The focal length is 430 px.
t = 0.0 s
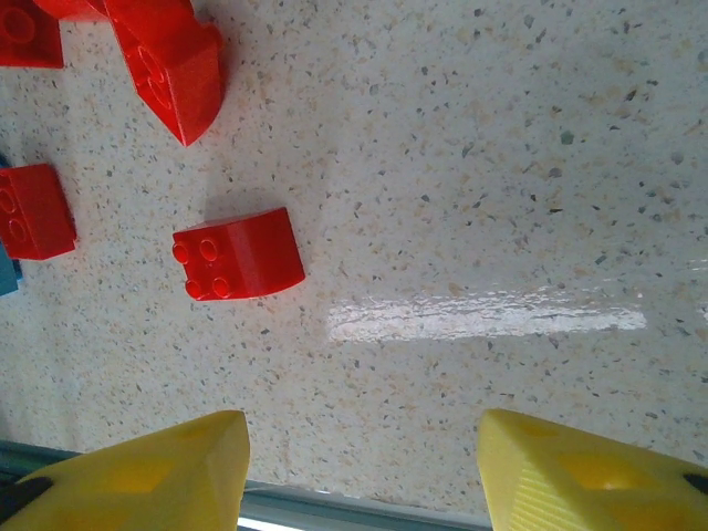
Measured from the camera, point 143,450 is 0.071 meters away.
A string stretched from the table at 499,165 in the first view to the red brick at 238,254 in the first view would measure 0.101 meters.
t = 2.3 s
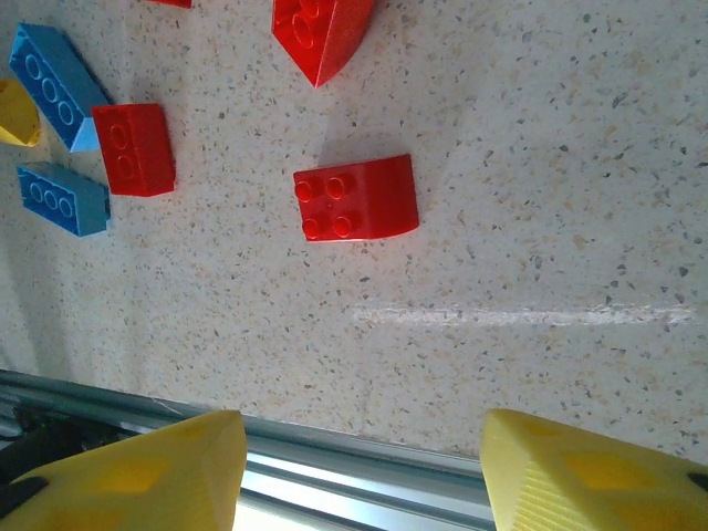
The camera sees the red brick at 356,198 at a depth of 0.177 meters.
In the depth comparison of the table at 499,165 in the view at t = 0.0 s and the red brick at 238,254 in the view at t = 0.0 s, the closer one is the table.
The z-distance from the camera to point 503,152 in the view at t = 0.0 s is 0.134 meters.
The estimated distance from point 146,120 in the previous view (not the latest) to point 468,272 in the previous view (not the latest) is 0.154 meters.
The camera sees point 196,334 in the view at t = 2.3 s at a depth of 0.295 meters.
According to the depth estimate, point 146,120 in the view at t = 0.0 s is 0.191 meters from the camera.
